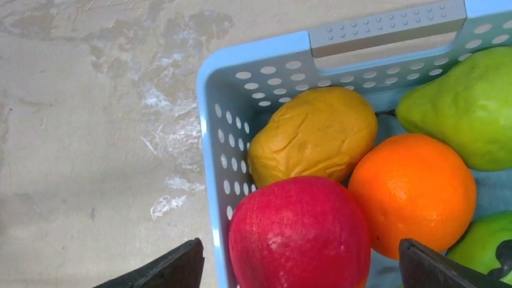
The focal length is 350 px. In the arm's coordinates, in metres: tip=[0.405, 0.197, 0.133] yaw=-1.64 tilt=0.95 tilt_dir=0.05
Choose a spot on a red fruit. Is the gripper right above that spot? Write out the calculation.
Red fruit: pixel (299, 237)
Where the gripper would land: (304, 252)
Gap right in the picture: about -0.002 m
Gap up in the picture: about 0.007 m
Picture right, in the arm's axes = (cos(yaw), sin(yaw)) = (cos(-1.64), sin(-1.64)) = (-0.069, -0.998)
Picture up, in the arm's axes = (-sin(yaw), cos(yaw)) = (0.998, -0.069)
Move = gap right * picture right + gap up * picture up = -0.002 * (-0.069, -0.998) + 0.007 * (0.998, -0.069) = (0.007, 0.002) m
Target = tip + move = (0.405, 0.197) + (0.007, 0.002) = (0.412, 0.199) m
Distance to move = sqrt(0.007^2 + 0.002^2) = 0.007 m
Lined up (within 0.02 m)? 0.007 < 0.02, so yes
